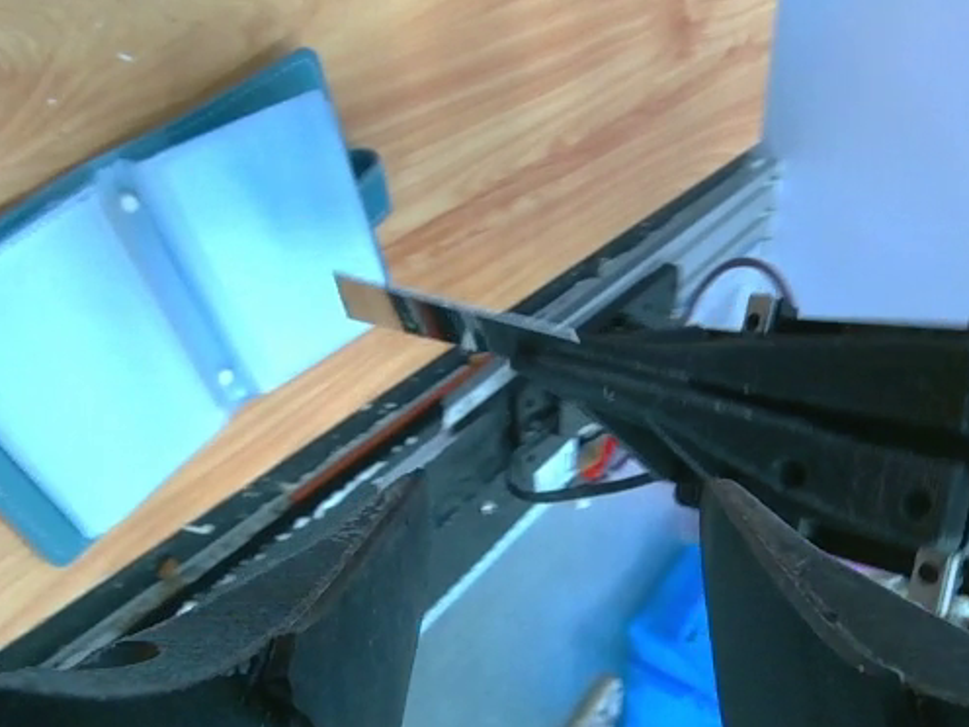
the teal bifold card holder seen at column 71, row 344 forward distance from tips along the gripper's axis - 3.2 in
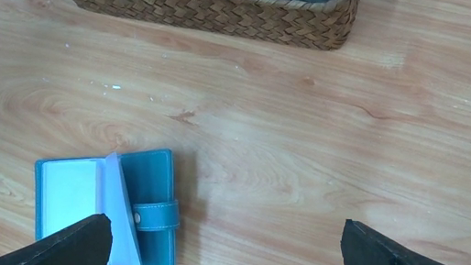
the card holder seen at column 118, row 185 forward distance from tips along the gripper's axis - 4.2 in
